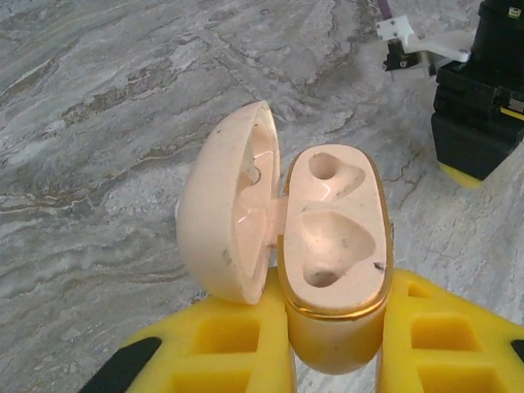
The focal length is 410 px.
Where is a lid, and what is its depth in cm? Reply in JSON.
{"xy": [226, 235], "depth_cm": 6.5}
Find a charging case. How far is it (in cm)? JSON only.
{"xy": [327, 225], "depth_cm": 8.0}
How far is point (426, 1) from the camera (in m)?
0.543
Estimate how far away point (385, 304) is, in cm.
7.1
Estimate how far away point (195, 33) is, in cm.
46.8
